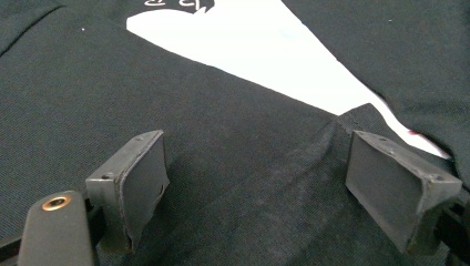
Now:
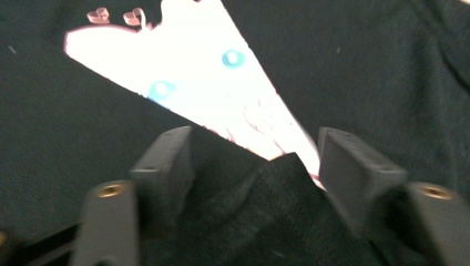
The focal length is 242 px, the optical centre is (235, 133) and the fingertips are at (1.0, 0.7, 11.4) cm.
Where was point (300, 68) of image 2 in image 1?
[356, 38]
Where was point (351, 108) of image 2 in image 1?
[414, 69]
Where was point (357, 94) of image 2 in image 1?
[417, 57]
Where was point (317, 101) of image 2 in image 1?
[378, 64]
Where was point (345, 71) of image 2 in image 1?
[400, 38]
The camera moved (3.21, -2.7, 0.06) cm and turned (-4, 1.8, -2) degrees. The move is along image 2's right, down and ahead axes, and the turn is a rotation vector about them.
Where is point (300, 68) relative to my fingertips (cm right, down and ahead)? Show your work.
In image 1: (356, 38)
Lens distortion: small
Without the rotation = (356, 38) rotated by (4, -1.8, 2) degrees = (354, 24)
Shift in x = 354 − 300 = 54 px
Pixels from centre = 354 − 235 = 119 px
Depth = (focal length × move right − pixels from centre × move ahead) ÷ shift = (242 × 3.21 − 119 × 0.06) ÷ 54 = (776.82 − 7.14) ÷ 54 = 769.68 ÷ 54 = 14.3 cm
Right of the camera = (x − centre x) × depth ÷ focal length = (300 − 235) × 14.3 ÷ 242 = 3.8 cm
Down from the camera = (y − centre y) × depth ÷ focal length = (68 − 133) × 14.3 ÷ 242 = -3.8 cm
Offset = (right, down, depth) − fingertips = (3.8, -3.8, 14.3) − (1.0, 0.7, 11.4) = (2.8, -4.5, 2.9) cm
Between the fingers? no
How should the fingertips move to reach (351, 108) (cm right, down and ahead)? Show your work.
In image 1: (414, 69)
Lens distortion: small
Without the rotation = (414, 69) rotated by (4, -1.8, 2) degrees = (408, 58)
Shift in x = 408 − 351 = 57 px
Pixels from centre = 408 − 235 = 173 px
Depth = (focal length × move right − pixels from centre × move ahead) ÷ shift = (242 × 3.21 − 173 × 0.06) ÷ 57 = (776.82 − 10.38) ÷ 57 = 766.44 ÷ 57 = 13.4 cm
Right of the camera = (x − centre x) × depth ÷ focal length = (351 − 235) × 13.4 ÷ 242 = 6.4 cm
Down from the camera = (y − centre y) × depth ÷ focal length = (108 − 133) × 13.4 ÷ 242 = -1.4 cm
Offset = (right, down, depth) − fingertips = (6.4, -1.4, 13.4) − (1.0, 0.7, 11.4) = (5.4, -2.1, 2.0) cm
Between the fingers? no
